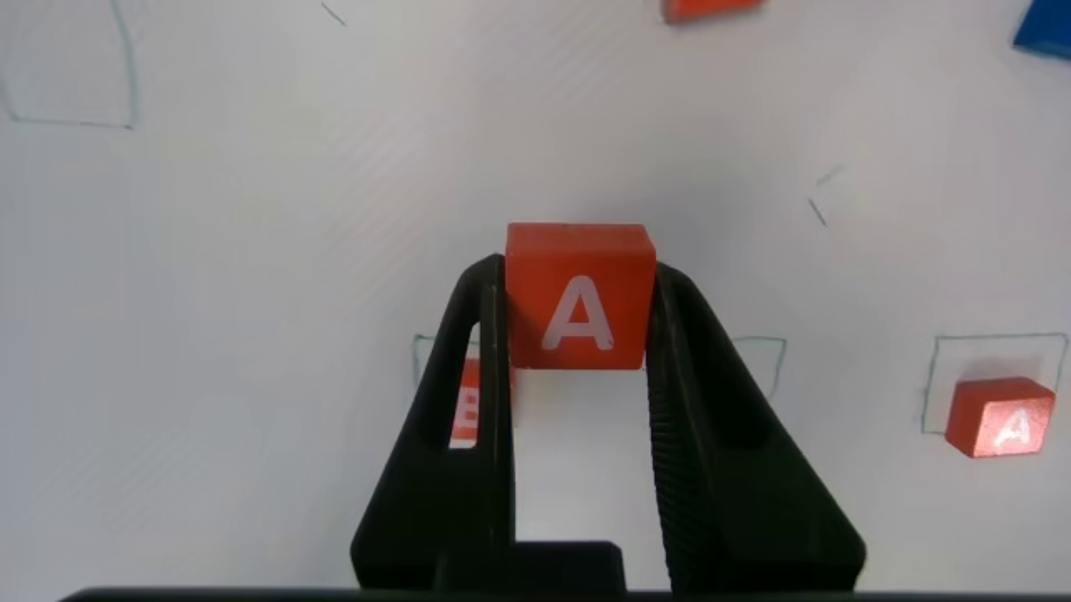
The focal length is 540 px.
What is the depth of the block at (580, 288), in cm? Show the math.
Physical size ≈ 3.1 cm
Edge pixels: (580, 224), (580, 368)
Size in the image = 368 - 224 = 144 px
Distance = focal length · physical size / size in the image = 540 · 3.1 / 144 = 11.6 cm
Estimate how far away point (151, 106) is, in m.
0.18
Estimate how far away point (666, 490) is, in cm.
9.3
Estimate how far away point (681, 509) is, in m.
0.08
